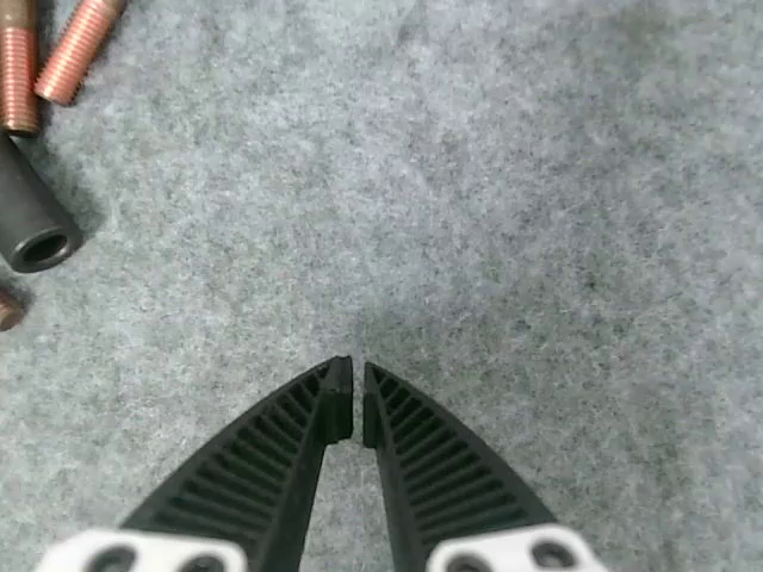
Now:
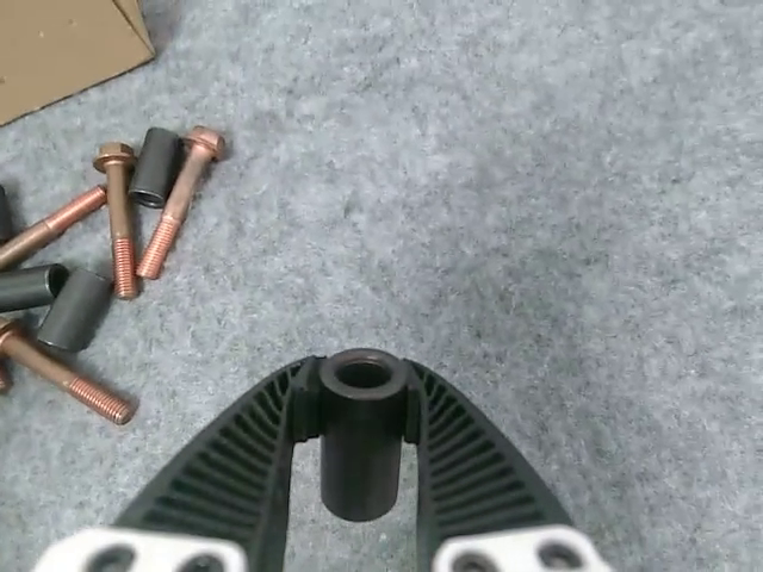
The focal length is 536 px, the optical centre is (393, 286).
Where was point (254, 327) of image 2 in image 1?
[224, 211]
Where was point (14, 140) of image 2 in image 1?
out of view
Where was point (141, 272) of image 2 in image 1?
[43, 90]
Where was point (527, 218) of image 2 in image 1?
[708, 98]
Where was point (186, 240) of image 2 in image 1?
[126, 46]
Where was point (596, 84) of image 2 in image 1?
out of view
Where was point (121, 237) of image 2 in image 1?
[13, 25]
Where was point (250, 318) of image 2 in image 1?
[220, 197]
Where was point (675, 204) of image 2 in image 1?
out of view
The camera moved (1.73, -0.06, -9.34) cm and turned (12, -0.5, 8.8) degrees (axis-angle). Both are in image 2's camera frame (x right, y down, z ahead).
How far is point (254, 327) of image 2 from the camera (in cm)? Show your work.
Match in image 1: (224, 211)
Lens distortion: small
With the camera's turn undone = (224, 211) rotated by (-12, 0.5, -8.8) degrees = (229, 350)
Disparity in x = 229 - 254 = -25 px
Pixels from centre = 229 - 393 = -164 px
Depth = (focal length * move right - pixels from centre * move ahead) / disparity = (536 * 1.73 - (-164) * (-9.34)) / (-25) = (927.28 - 1531.76) / (-25) = -604.48 / (-25) = 24.2 cm
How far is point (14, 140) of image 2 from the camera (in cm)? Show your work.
Match in image 1: out of view, so can't triangulate
Depth ≈ 27.9 cm
